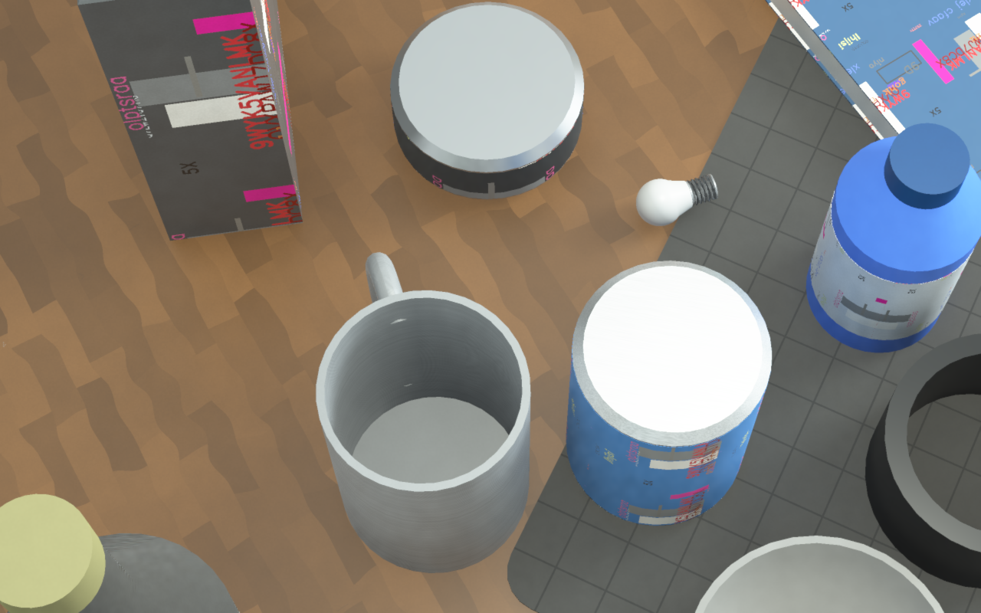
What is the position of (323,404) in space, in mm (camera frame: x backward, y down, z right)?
(-715, 36, -61)

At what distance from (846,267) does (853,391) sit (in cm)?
7.2

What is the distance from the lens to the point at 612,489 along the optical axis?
77.8cm

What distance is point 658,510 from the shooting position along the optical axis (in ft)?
2.576

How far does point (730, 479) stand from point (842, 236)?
0.108 metres

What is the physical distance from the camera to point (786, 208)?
0.865m

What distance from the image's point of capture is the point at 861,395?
2.726 feet

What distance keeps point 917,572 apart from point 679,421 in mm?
154

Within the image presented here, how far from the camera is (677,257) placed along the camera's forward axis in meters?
0.857

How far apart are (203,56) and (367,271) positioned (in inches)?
4.30

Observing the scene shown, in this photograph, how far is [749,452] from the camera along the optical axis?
0.822 meters

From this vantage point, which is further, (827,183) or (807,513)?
(827,183)

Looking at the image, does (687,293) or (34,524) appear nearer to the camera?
(34,524)

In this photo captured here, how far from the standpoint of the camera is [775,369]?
2.743 ft

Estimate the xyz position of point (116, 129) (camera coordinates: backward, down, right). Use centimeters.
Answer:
(-88.7, -8.0, -16.9)

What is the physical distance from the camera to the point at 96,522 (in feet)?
2.674

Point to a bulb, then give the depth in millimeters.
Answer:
[673, 198], 847 millimeters
